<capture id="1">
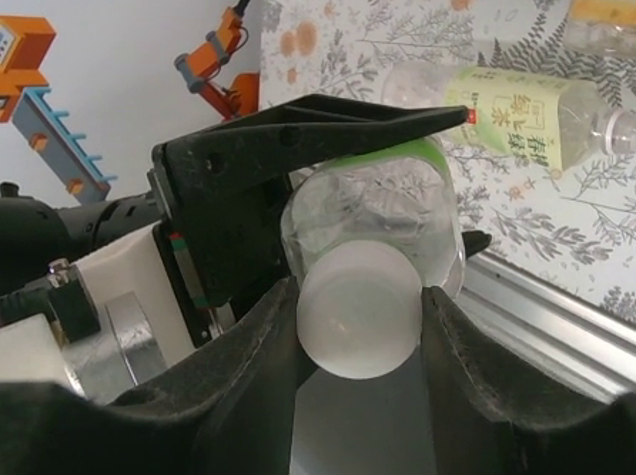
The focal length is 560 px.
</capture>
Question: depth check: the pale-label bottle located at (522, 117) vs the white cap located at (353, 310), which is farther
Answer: pale-label bottle

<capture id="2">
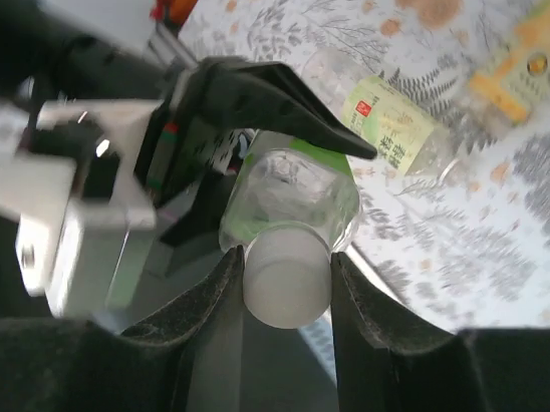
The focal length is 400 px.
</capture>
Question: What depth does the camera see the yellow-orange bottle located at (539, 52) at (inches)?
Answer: 12.2

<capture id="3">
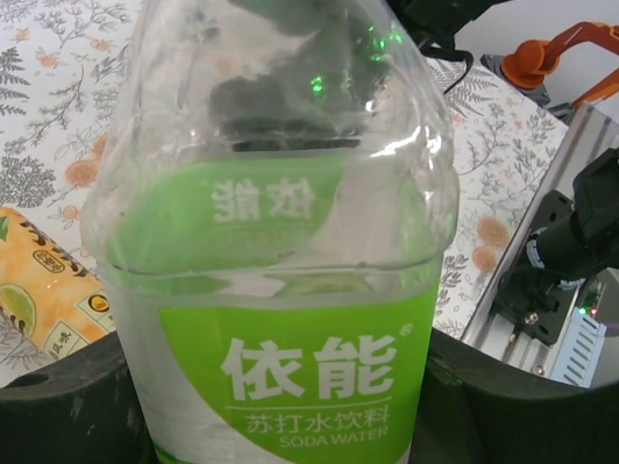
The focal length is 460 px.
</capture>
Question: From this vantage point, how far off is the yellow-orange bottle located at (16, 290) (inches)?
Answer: 11.5

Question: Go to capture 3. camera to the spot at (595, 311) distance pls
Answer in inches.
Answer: 20.2

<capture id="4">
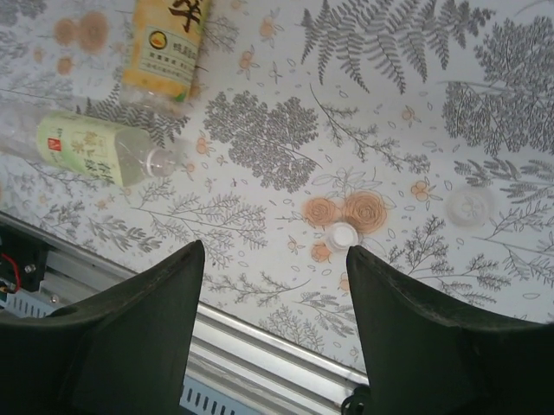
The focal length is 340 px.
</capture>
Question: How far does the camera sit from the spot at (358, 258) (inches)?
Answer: 5.0

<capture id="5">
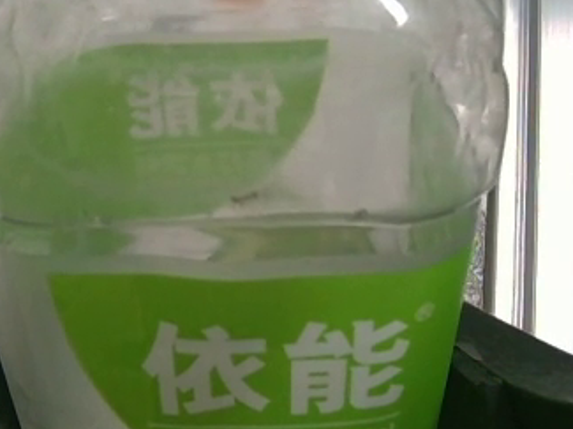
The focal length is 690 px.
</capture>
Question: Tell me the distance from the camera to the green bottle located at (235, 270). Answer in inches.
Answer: 2.6

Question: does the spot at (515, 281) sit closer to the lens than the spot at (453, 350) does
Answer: No

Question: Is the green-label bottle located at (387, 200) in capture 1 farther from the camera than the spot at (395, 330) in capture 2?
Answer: Yes

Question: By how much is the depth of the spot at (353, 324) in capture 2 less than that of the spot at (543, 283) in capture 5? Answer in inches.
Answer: 10.0

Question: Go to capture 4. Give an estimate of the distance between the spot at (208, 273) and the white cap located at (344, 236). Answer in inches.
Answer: 6.1

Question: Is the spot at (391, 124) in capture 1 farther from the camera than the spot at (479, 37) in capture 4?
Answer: No

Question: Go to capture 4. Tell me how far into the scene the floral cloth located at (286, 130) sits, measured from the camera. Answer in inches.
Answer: 13.0

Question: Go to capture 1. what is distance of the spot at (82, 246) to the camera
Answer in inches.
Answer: 9.8

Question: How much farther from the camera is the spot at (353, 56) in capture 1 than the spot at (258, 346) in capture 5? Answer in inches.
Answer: 20.7

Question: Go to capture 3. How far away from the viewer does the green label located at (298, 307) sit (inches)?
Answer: 2.5

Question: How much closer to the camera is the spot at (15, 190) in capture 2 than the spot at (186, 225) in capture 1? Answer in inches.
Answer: 3.5

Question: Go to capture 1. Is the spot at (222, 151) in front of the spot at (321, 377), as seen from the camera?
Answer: Yes

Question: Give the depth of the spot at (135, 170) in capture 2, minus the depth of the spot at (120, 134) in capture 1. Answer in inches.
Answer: -23.0

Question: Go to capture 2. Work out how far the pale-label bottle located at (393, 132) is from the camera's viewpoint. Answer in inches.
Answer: 15.3

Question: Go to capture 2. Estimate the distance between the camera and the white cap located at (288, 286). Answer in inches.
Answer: 5.3

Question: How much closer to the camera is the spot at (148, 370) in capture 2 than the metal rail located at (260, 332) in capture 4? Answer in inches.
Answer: 12.1

